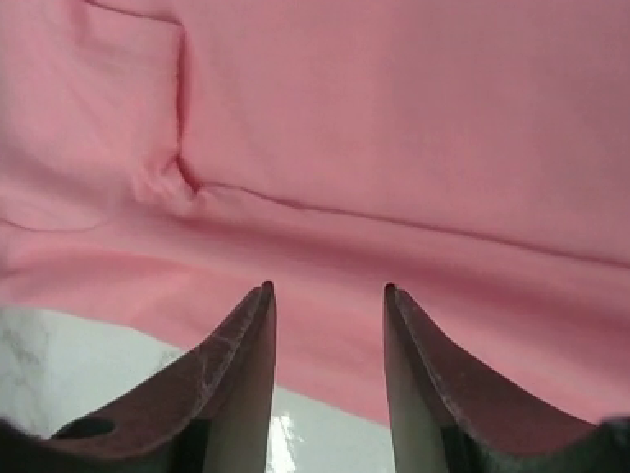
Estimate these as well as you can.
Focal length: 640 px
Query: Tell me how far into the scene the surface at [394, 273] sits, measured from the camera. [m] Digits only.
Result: 0.25
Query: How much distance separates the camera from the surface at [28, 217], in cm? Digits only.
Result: 36
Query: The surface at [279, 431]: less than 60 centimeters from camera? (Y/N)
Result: Y
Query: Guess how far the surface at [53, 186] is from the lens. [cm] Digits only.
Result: 34
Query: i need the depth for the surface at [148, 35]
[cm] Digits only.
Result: 28
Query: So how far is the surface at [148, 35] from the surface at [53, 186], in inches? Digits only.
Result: 4
